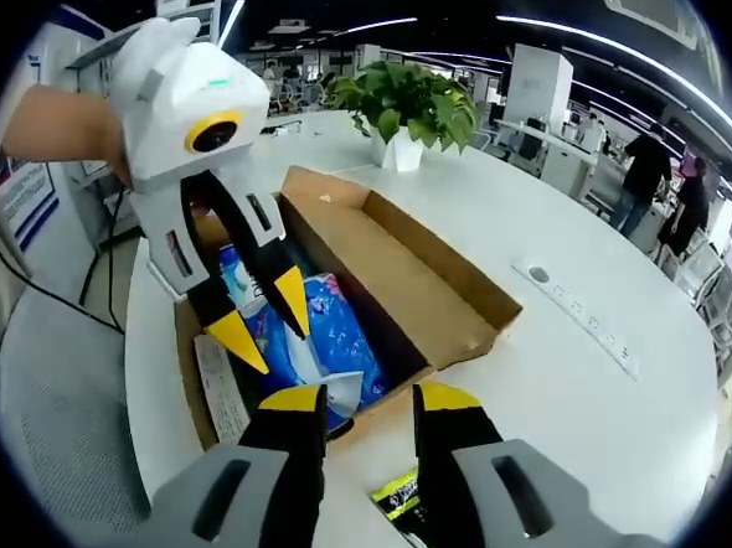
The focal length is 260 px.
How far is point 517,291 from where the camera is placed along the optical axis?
1.105 feet

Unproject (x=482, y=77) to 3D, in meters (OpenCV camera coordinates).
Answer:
(2.614, -4.447, 4.234)

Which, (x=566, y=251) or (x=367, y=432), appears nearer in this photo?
(x=367, y=432)

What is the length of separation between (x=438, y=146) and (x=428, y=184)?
429 mm

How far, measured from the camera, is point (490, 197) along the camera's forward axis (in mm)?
577

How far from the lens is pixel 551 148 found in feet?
6.81

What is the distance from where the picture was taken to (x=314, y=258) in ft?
0.90

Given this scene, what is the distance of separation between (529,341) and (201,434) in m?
0.34

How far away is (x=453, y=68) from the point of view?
4565 millimetres

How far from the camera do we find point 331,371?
0.18 meters

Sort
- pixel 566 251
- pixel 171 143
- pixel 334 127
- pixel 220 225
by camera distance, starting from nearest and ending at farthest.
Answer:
pixel 171 143 → pixel 220 225 → pixel 566 251 → pixel 334 127

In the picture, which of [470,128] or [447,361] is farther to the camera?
[470,128]

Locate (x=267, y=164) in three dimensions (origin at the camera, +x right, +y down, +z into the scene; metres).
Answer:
(-0.286, -0.316, 0.670)

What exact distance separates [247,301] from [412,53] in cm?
713.0

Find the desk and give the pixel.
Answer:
(593,388)

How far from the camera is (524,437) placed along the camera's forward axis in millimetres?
185

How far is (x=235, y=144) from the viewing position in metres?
0.11

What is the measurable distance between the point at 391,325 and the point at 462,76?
22.187ft
